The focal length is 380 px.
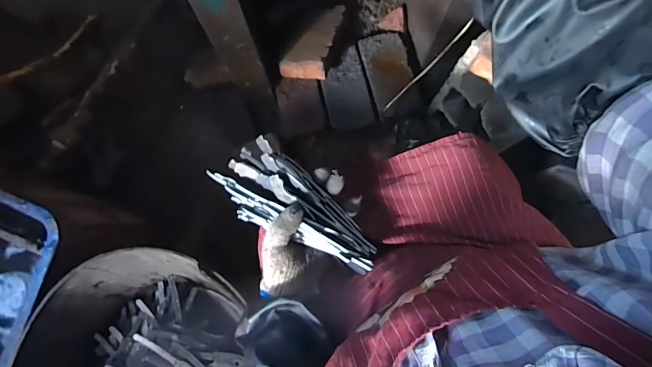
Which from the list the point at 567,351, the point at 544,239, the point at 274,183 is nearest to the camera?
the point at 567,351

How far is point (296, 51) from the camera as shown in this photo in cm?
89.8

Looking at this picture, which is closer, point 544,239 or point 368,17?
point 544,239

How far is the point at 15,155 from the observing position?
0.96 m

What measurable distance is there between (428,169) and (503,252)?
0.658ft

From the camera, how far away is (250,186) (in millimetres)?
462

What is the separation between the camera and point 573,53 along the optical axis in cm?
27.6

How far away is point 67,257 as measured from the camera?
59.7 centimetres

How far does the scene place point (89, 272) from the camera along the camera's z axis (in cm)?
60.0

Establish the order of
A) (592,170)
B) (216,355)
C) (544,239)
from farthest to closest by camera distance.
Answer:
(216,355), (544,239), (592,170)

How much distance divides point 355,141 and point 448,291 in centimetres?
69.0

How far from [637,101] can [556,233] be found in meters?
0.32

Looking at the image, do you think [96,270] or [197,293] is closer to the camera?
[96,270]

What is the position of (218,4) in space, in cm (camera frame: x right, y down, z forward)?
(-17.6, -29.3, 61.6)

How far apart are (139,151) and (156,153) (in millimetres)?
44

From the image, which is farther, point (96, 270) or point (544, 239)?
point (96, 270)

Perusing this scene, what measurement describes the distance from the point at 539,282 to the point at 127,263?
605 millimetres

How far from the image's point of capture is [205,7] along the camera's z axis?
2.016ft

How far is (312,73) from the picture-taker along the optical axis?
0.90 m

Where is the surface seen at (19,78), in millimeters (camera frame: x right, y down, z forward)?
(-766, -262, 939)

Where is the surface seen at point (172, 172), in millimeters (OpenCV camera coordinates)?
(-437, -31, 1067)

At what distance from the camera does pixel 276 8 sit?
1019mm

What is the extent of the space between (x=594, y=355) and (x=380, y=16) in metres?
1.02
